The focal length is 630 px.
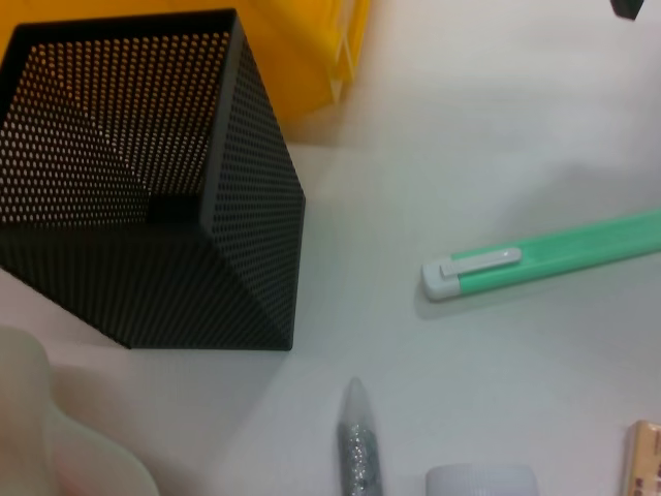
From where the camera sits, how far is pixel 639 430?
0.678 ft

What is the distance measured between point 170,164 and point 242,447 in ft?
0.38

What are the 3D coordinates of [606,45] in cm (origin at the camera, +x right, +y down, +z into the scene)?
(13.0, -9.4, 29.1)

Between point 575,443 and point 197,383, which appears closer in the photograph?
point 575,443

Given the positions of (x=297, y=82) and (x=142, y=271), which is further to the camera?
(x=297, y=82)

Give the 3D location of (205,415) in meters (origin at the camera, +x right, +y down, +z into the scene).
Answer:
(-0.046, 0.064, 0.244)

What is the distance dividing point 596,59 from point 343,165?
0.12 meters

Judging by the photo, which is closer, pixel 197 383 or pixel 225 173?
pixel 225 173

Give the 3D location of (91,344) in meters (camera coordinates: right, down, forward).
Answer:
(-0.097, 0.039, 0.266)

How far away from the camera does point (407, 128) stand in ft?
0.95

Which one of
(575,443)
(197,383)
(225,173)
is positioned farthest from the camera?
(197,383)

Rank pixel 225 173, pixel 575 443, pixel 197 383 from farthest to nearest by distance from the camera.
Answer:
pixel 197 383 → pixel 575 443 → pixel 225 173

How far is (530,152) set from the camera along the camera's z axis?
273 millimetres

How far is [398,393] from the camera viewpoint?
23.6 centimetres

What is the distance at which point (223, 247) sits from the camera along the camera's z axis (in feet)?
0.56

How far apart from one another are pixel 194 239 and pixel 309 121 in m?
0.15

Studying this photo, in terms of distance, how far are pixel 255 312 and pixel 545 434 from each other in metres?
0.11

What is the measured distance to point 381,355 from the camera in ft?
0.80

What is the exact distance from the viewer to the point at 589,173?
0.866 ft

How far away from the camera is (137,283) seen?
0.19m

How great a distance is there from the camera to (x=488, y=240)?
0.845ft

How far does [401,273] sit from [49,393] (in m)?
0.14

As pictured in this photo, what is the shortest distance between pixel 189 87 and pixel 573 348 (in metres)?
0.17
